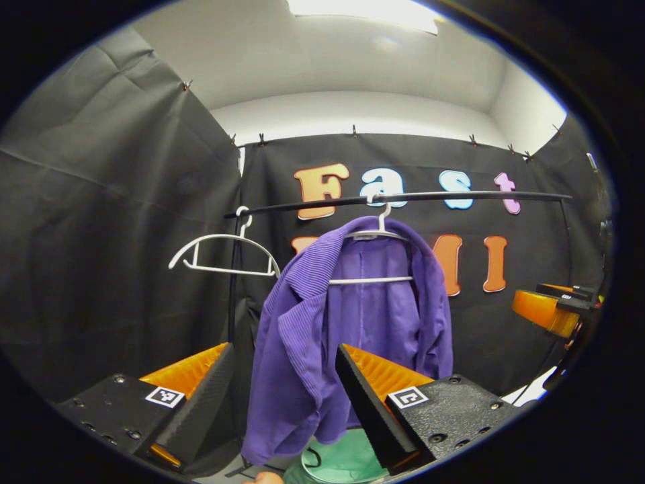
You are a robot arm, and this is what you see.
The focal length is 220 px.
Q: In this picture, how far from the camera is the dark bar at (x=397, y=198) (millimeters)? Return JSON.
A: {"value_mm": 418}
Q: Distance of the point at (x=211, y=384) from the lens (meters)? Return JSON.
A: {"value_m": 0.079}
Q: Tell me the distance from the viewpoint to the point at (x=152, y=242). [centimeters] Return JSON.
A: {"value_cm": 47.5}
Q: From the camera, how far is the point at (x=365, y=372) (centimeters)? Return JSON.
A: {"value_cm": 10.4}
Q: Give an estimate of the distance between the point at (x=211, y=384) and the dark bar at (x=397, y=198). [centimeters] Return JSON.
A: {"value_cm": 44.2}
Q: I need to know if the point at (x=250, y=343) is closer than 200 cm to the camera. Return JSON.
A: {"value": true}
